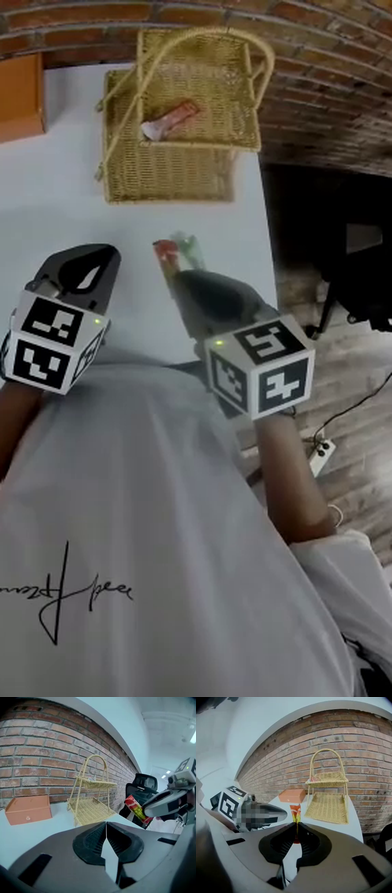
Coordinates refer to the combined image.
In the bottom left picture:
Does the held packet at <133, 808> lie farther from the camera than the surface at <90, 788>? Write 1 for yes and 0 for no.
0
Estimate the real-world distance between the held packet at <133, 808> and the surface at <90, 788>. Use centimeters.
16.4
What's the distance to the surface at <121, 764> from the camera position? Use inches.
29.7
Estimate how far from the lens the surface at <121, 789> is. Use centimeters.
104.3
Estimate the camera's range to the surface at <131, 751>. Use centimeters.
55.6
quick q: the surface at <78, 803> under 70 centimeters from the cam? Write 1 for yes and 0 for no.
1
